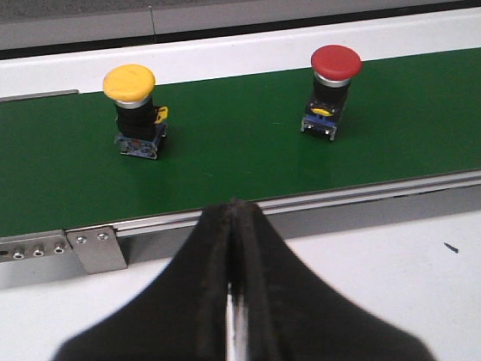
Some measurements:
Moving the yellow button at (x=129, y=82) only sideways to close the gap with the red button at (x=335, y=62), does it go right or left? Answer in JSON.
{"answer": "right"}
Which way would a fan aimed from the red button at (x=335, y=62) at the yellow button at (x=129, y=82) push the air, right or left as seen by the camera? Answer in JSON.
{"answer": "left"}
